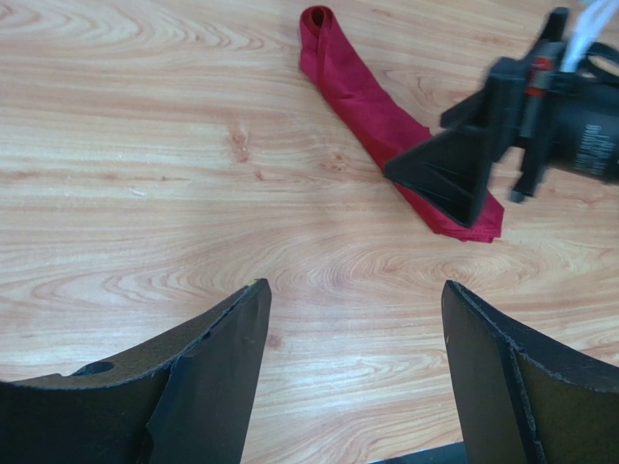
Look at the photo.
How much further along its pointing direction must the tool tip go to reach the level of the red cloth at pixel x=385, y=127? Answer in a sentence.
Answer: The approach-axis offset between the TCP and the red cloth at pixel x=385, y=127 is 24 cm.
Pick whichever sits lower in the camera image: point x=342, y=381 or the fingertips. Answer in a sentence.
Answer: Point x=342, y=381 is lower in the camera image.
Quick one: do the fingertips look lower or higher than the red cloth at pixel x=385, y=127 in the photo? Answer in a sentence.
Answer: The fingertips are lower in the photo.
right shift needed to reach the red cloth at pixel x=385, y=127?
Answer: Yes
